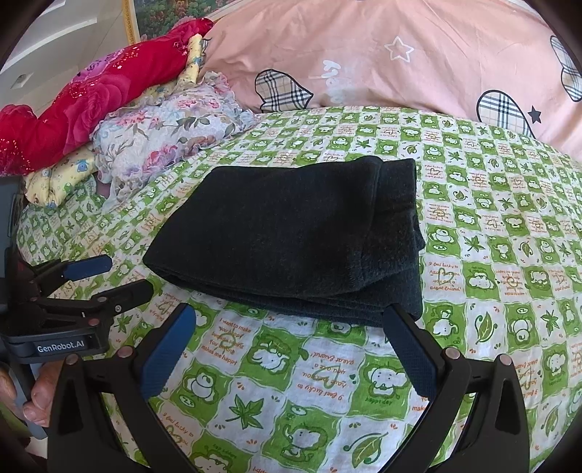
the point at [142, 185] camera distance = 414 mm.
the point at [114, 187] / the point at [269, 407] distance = 532 mm.
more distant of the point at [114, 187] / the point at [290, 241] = The point at [114, 187].
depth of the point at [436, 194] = 242 mm.
